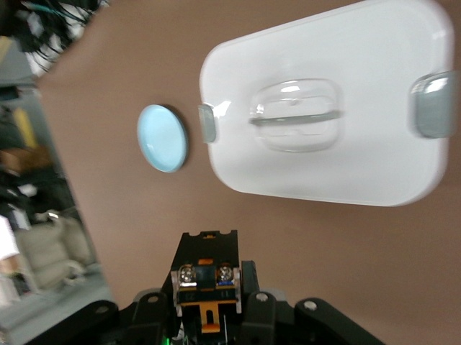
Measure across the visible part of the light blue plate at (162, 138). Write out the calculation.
Actual span ≈ 18.5 cm
Edges: (156, 105), (168, 171)
Apparent span = √((168 - 156)² + (171 - 105)²) = 67 px
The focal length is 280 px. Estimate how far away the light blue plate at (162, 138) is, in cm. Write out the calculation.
Distance = focal length × actual span / apparent span = 280 × 18.5 / 67 = 77.3 cm
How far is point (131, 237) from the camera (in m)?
1.043
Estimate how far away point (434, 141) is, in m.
0.295
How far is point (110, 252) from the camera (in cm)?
119.0
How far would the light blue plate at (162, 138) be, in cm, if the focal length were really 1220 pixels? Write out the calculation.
Distance = focal length × actual span / apparent span = 1220 × 18.5 / 67 = 336.9 cm
